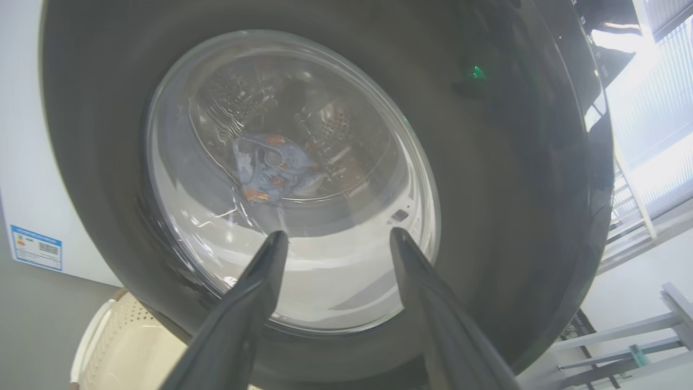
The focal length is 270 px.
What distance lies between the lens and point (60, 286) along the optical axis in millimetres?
430

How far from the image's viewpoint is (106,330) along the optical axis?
35.5 cm

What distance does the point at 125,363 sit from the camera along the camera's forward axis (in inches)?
16.86

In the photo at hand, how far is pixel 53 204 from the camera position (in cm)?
30.6

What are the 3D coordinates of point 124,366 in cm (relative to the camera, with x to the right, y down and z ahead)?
(-37.0, 29.7, 42.5)

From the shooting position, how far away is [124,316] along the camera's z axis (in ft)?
1.304

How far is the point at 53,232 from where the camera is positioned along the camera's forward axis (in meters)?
0.338

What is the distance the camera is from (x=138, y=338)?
456mm

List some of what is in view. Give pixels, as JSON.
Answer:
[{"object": "blue label", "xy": [36, 247]}]

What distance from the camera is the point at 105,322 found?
1.148ft
